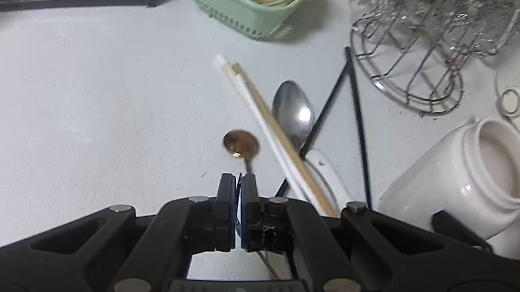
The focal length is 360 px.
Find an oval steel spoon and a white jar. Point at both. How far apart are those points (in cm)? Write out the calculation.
Oval steel spoon: pixel (294, 110), depth ~ 31.5 cm
White jar: pixel (472, 176), depth ~ 18.5 cm
Gap in the image plane ~ 10.4 cm
Depth gap = 31.5 - 18.5 = 13.0 cm
Total distance = sqrt(gap in the image plane**2 + depth gap**2) = sqrt(10.4**2 + 13.0**2) = 16.6 cm
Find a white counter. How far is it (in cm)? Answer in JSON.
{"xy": [48, 134], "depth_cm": 28.1}
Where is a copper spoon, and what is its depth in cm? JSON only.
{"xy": [241, 144], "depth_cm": 30.7}
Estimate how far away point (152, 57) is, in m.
0.352
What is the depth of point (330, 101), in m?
0.345
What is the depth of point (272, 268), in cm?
24.6
